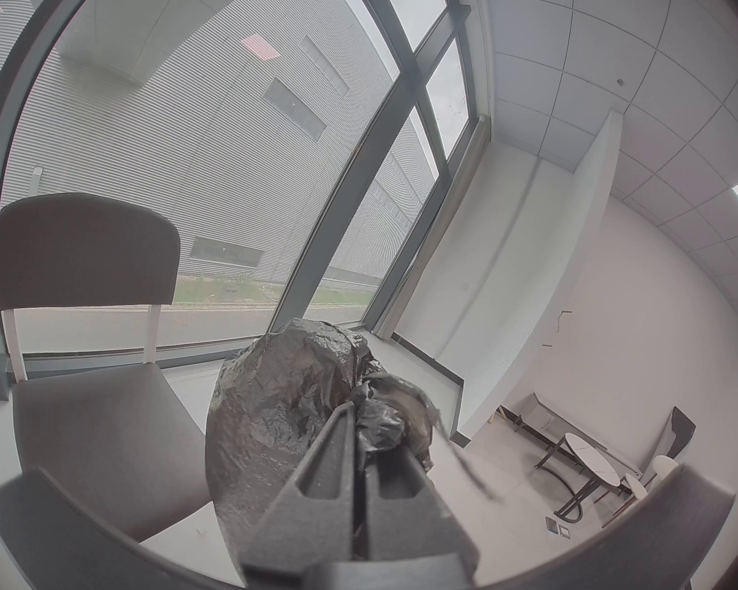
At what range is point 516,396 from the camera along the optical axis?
2.382 metres

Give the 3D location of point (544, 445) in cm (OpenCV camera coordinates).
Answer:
(207.7, 176.4, 211.3)

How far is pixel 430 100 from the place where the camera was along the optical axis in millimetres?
1446

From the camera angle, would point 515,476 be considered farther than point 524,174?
No

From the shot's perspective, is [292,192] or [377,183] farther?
[377,183]

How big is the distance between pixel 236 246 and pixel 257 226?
14.0 centimetres

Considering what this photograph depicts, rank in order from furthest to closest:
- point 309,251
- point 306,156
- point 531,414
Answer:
point 531,414 → point 309,251 → point 306,156

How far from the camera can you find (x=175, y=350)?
3.019ft

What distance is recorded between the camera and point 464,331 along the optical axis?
106.19 inches

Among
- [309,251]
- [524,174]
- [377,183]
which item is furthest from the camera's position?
[524,174]

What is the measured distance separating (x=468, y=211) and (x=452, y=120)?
1.069 meters

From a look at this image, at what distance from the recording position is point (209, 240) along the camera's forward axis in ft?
2.801

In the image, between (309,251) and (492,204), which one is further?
(492,204)

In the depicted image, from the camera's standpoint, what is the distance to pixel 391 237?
7.492 feet

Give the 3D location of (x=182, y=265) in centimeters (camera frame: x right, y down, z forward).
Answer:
(-76.3, -11.5, 78.9)

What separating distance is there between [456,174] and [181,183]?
2572mm

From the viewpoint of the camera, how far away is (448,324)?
9.076ft

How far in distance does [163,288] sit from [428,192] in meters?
2.615

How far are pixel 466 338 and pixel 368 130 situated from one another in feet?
7.832

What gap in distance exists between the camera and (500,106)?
190.5 centimetres

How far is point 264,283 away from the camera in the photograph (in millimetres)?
1260

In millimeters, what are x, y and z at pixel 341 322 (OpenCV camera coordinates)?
(-274, 284, 2363)

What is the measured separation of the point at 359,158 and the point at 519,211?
219.4cm
